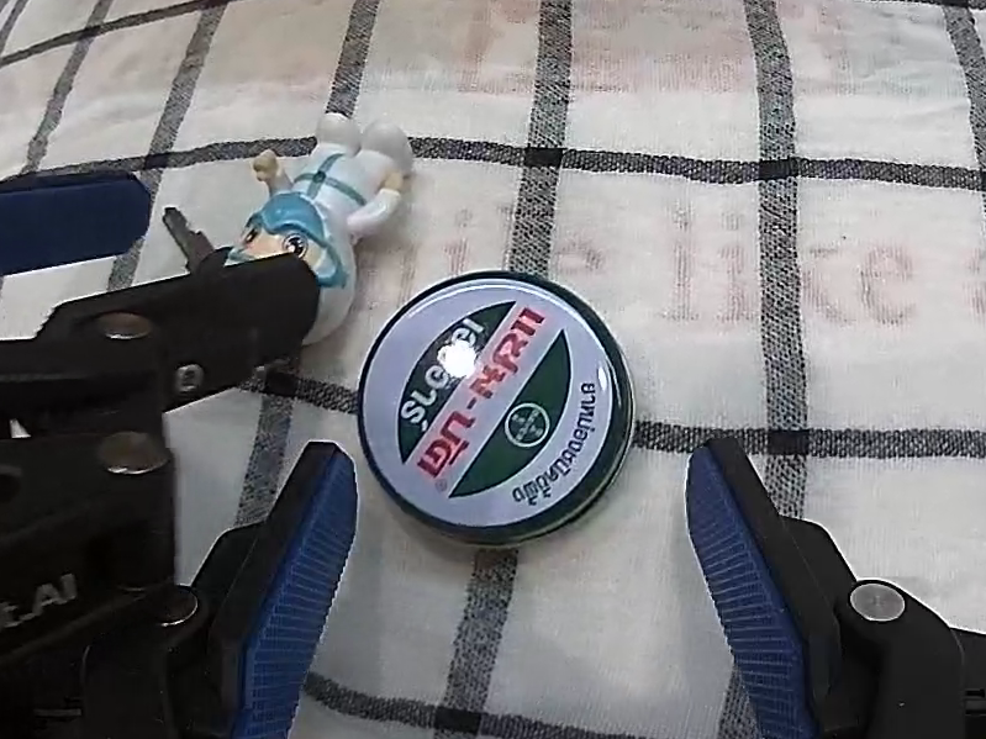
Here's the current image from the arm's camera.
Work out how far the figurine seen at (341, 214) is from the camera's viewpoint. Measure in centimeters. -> around 15.0 cm
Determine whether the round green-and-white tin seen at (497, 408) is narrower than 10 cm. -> yes
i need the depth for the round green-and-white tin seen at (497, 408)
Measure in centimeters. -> around 12.7 cm
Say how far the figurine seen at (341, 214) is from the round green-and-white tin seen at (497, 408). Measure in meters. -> around 0.052 m
